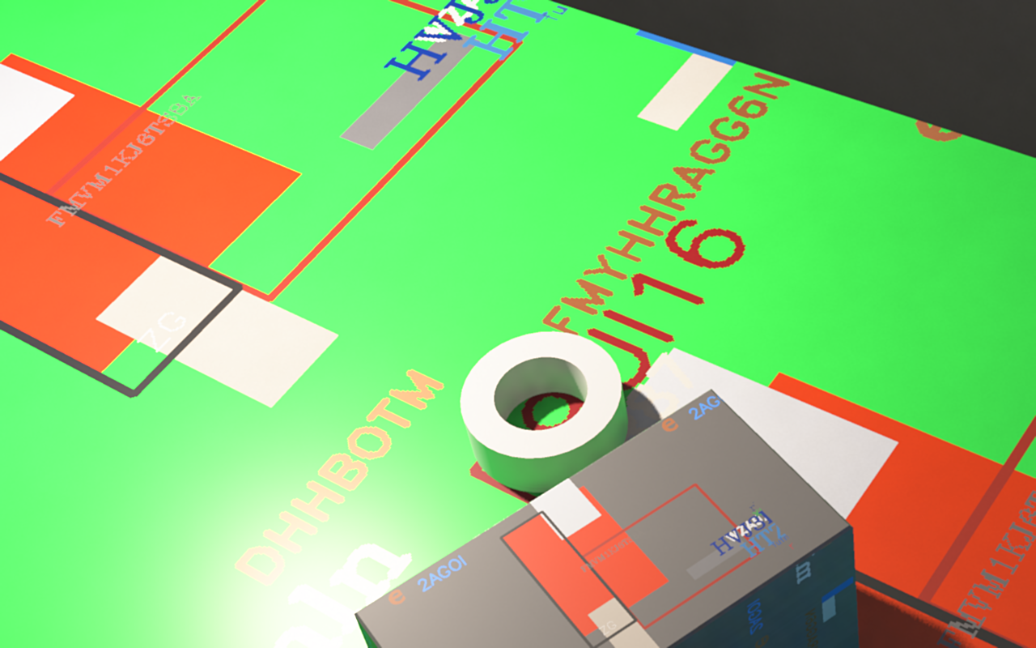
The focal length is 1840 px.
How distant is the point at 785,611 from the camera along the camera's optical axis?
0.508 metres

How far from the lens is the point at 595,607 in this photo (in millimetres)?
496

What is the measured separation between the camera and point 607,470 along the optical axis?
0.526 meters

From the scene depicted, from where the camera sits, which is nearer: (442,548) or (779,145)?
(442,548)

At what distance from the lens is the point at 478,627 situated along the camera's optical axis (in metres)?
0.498

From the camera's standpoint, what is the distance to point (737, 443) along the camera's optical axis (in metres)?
0.525

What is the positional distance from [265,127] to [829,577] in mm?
349

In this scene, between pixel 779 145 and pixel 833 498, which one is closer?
pixel 833 498

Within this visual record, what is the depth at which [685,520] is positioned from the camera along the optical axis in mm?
510

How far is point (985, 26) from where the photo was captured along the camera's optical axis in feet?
3.569

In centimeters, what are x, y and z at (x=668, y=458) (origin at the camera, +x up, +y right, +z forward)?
(-3.9, 4.3, 52.5)

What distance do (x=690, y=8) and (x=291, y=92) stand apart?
0.520m

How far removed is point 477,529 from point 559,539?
97 mm

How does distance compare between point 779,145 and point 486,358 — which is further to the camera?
point 779,145

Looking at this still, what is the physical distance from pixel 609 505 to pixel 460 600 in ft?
0.165

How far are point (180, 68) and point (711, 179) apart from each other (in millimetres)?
247

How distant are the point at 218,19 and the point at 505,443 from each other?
11.89 inches

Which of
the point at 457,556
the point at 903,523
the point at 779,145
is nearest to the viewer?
the point at 457,556

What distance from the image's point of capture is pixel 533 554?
1.677 ft

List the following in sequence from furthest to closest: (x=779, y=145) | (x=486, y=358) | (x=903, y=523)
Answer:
(x=779, y=145), (x=486, y=358), (x=903, y=523)

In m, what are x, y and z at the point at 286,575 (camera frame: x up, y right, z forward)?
(-0.083, -0.076, 0.607)

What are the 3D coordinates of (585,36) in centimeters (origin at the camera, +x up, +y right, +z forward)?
(12.0, 2.8, 76.6)

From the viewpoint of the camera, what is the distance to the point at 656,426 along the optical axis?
0.534 metres
